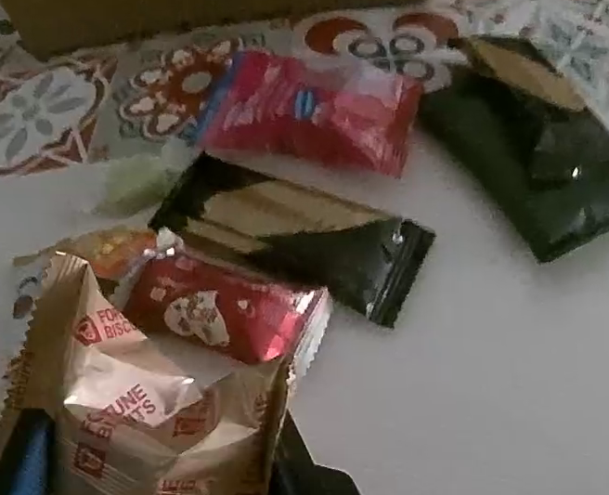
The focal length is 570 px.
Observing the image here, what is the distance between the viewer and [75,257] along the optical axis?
4.89 inches

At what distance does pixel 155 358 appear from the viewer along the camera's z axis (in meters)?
0.115

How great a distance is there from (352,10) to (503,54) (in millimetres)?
95

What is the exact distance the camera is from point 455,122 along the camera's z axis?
0.679 feet

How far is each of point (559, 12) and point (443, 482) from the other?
0.795ft

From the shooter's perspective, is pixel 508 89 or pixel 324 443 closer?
pixel 324 443

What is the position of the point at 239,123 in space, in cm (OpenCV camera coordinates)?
(-2.3, -4.5, 20.3)

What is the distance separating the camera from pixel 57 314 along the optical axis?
117mm

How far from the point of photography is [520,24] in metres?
0.258

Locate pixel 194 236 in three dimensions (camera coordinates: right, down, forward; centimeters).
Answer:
(-3.6, -0.4, 18.4)

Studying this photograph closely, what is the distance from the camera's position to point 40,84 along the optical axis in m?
0.281

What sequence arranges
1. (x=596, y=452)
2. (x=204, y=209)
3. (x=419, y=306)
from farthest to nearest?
(x=204, y=209), (x=419, y=306), (x=596, y=452)

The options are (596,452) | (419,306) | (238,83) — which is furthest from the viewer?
(238,83)

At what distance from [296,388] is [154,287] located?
0.051 meters

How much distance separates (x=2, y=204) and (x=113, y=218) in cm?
6.1

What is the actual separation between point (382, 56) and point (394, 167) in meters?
0.084

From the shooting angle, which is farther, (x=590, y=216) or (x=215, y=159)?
(x=215, y=159)

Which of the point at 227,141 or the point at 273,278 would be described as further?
the point at 227,141

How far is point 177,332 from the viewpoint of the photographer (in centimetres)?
15.8

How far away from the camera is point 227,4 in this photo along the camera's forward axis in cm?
27.5

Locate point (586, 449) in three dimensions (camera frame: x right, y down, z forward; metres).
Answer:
(0.080, 0.052, 0.136)

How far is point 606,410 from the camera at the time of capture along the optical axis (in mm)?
142

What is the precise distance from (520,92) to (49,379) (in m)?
0.178
